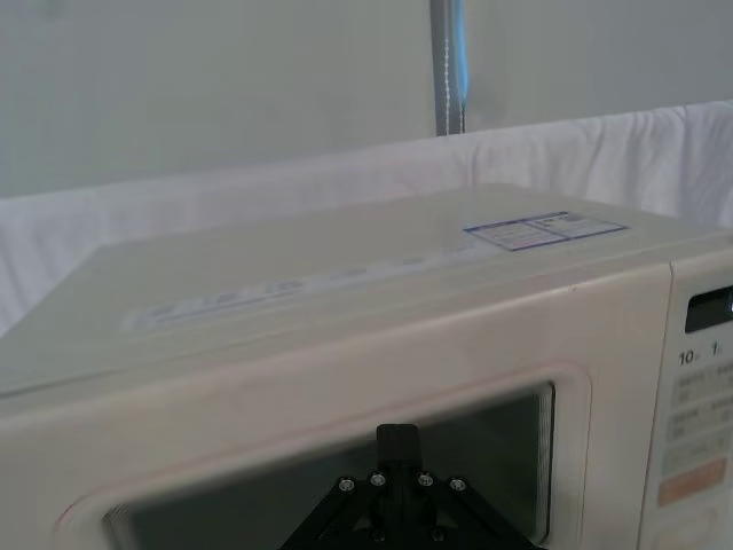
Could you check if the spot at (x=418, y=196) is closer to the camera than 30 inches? yes
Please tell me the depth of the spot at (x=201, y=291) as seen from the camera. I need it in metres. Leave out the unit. 0.279
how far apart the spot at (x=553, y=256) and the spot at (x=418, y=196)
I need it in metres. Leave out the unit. 0.269
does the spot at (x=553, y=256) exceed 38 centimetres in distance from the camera no
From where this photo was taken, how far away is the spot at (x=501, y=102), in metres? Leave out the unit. 0.819
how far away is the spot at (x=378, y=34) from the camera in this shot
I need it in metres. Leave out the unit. 0.733
